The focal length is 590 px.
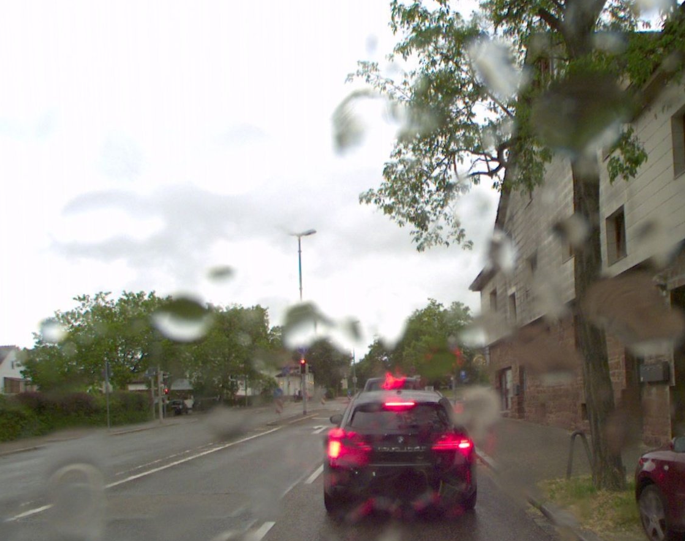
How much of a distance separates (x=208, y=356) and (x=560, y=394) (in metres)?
47.5

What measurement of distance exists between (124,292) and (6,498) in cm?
5441

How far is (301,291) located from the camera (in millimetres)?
34381

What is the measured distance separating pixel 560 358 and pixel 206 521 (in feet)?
43.2

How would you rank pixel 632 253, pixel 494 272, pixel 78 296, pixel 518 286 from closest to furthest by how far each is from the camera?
pixel 632 253
pixel 518 286
pixel 494 272
pixel 78 296

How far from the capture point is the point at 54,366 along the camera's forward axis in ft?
174

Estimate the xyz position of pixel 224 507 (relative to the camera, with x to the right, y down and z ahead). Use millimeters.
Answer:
(-1528, 3031, 7439)

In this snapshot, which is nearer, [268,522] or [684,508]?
[684,508]

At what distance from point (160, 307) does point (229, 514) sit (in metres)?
54.2

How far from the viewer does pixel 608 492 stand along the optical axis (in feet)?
20.2

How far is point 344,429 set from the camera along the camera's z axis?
21.6 feet

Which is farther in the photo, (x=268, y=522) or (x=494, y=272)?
(x=494, y=272)

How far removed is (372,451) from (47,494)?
18.4ft

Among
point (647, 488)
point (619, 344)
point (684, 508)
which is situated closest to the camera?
point (684, 508)

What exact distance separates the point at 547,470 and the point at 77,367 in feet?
168

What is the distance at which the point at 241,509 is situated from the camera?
23.9ft

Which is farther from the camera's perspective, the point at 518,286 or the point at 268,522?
the point at 518,286

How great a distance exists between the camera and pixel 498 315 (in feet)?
80.2

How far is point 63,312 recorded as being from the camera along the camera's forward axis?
192ft

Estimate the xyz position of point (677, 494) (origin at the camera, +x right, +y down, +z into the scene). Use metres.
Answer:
(2.64, 1.72, 4.25)

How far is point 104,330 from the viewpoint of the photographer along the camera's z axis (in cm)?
5366

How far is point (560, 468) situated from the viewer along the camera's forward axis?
9.03 m

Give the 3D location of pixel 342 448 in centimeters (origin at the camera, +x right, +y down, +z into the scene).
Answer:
(1, 198, 648)
